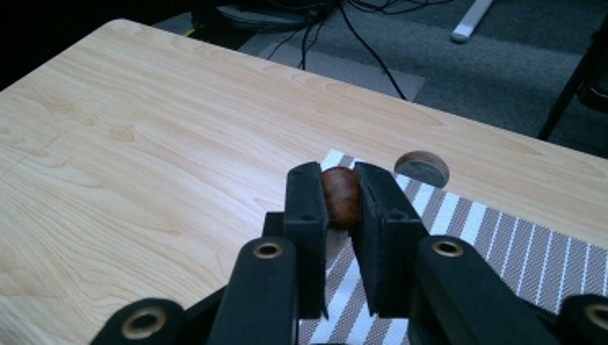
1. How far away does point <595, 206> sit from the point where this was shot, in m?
I'd estimate 0.291 m.
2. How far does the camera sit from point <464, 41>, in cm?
147.1 cm.
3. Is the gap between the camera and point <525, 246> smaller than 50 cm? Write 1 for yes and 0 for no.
1
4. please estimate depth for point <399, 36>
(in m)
The depth is 1.549 m.
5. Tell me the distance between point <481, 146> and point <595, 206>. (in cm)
About 10.2 cm.
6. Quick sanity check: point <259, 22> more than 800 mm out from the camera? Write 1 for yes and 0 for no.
1
